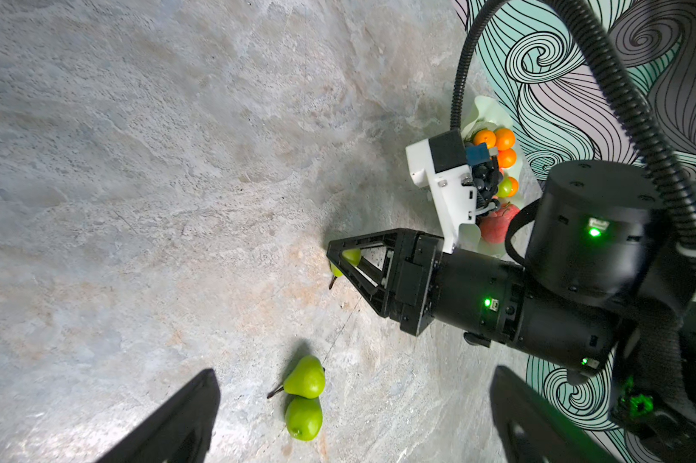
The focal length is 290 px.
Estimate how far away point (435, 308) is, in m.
0.214
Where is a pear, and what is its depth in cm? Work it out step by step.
Position in the image: (303, 412)
Endpoints: (285, 419), (322, 419)
Size in the image = 322 - 285 = 37 px
Real size ≈ 3.0 cm
Depth = focal length × real size / size in the image = 290 × 3.0 / 37 = 23.5 cm
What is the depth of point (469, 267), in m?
0.207
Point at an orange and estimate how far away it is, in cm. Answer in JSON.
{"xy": [485, 133], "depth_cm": 42.8}
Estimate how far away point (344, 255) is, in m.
0.260
